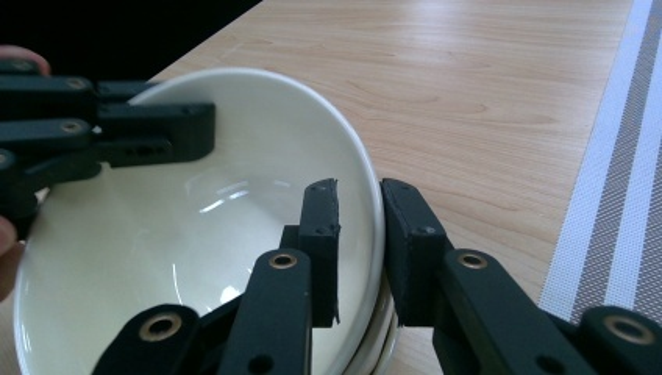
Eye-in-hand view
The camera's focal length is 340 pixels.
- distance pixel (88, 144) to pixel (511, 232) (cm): 21.3
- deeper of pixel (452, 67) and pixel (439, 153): pixel (452, 67)
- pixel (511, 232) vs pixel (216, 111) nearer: pixel (216, 111)
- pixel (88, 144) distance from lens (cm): 9.5
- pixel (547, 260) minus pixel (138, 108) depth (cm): 7.9
